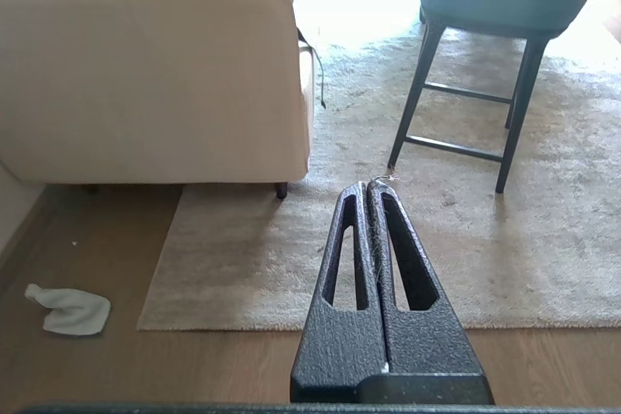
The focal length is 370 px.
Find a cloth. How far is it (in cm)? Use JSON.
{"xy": [71, 311], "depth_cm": 94.5}
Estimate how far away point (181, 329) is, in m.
0.947
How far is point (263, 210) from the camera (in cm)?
118.2
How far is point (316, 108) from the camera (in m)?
1.513
